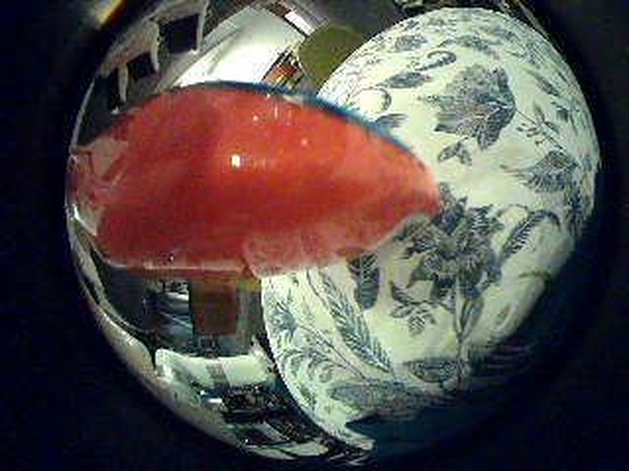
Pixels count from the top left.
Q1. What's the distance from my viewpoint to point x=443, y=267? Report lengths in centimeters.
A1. 8.0 cm from the camera.

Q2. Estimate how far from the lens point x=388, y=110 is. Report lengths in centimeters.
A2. The depth is 14.6 cm.

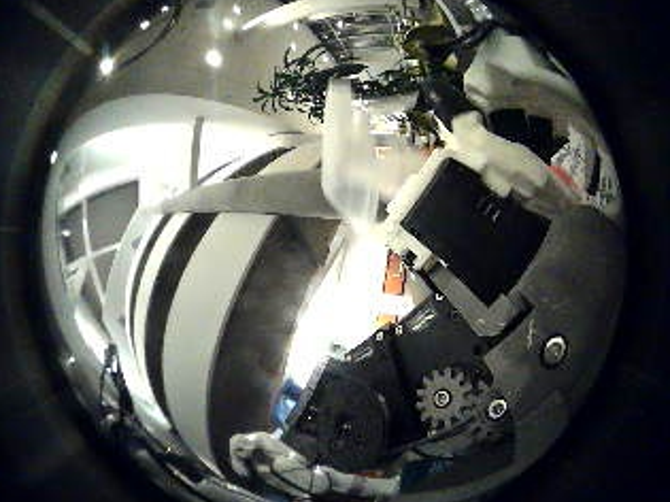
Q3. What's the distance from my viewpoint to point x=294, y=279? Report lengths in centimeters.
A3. 266.2 cm from the camera.

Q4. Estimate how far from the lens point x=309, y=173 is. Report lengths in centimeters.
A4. The depth is 174.7 cm.

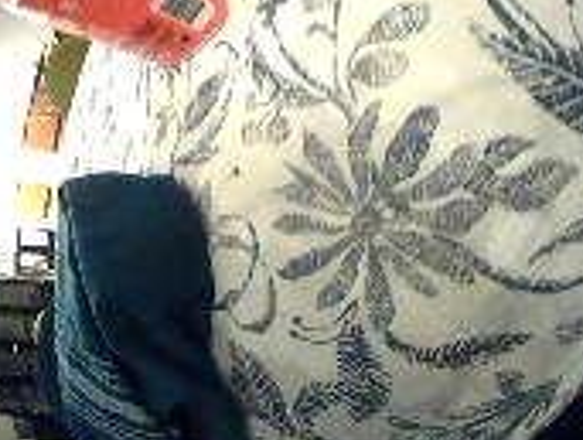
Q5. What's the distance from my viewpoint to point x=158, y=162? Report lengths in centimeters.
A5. 21.2 cm from the camera.

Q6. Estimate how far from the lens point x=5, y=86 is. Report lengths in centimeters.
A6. The depth is 216.6 cm.

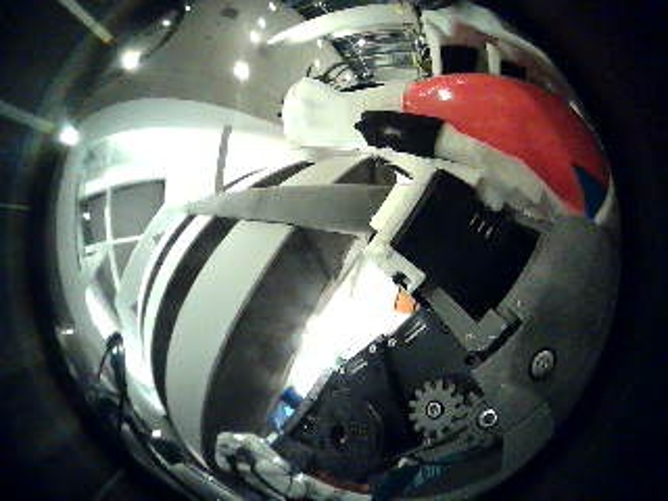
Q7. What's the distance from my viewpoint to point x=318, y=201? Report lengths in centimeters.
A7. 184.1 cm from the camera.

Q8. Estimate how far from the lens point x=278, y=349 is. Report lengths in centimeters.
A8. The depth is 228.0 cm.

